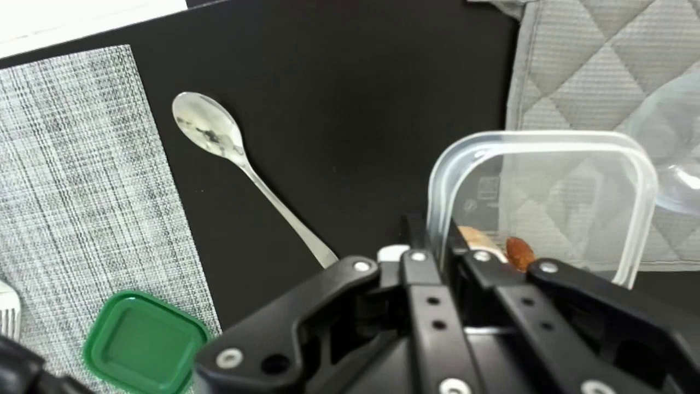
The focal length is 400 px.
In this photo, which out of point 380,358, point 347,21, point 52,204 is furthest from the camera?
point 52,204

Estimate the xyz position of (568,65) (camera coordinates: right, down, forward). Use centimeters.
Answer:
(14.9, -9.1, 27.7)

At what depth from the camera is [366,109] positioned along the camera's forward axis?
29.2cm

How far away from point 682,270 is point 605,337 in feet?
0.948

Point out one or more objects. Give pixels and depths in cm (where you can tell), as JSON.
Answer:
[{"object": "spoon", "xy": [207, 123], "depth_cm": 27.8}, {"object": "clear squarish container", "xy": [547, 141]}, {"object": "almond", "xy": [519, 253], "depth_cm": 19.5}]

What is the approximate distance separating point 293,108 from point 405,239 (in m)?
0.179

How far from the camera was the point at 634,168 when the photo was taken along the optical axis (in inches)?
6.73

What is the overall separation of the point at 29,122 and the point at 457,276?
0.317m

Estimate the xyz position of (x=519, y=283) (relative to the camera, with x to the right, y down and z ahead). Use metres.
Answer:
(0.045, 0.023, 0.108)

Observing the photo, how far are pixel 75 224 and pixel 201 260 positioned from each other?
0.098 metres

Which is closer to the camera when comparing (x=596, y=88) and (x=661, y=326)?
(x=661, y=326)

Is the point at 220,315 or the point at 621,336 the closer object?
the point at 621,336

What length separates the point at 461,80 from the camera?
287 millimetres

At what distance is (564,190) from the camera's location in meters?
0.191

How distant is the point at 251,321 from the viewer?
3.78 inches

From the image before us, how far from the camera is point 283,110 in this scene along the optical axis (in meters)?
0.292

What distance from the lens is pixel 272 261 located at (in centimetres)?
32.0

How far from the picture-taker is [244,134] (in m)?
0.296
